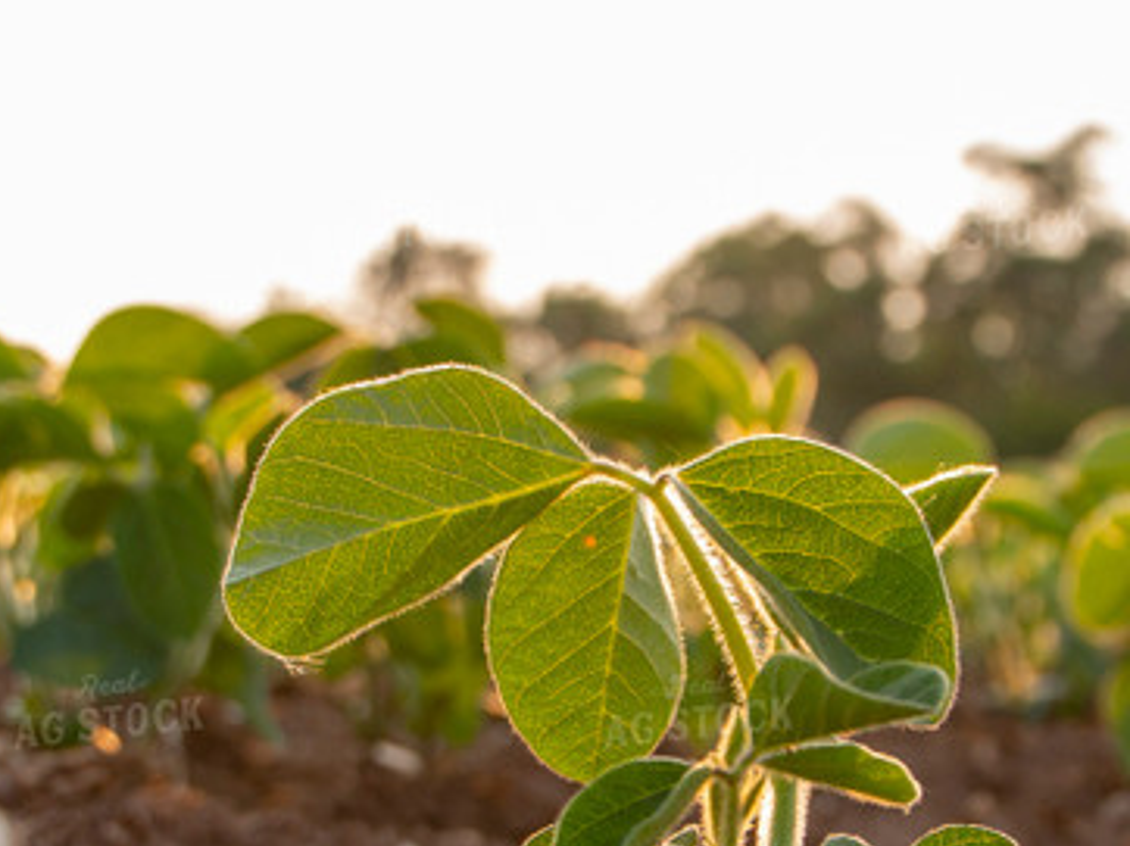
How far is the spot at (538,710) away from the green leaf at (388,501)?
Answer:
43 mm
How much distance separates the camera from the green leaf at (388,501)?
Answer:
376 mm
How much distance lies between the spot at (451,463) and the spot at (485,479), point to point?
Answer:
5 mm
For this image, determine the depth of the spot at (538,710).
Answer:
399 mm
How far from the camera would you say the spot at (482,438) is?
Answer:
372 mm
Give the depth of the spot at (451,463) relative to the camera.
Answer:
374 mm
The spot at (485,479) — depth?
Answer:
375 mm
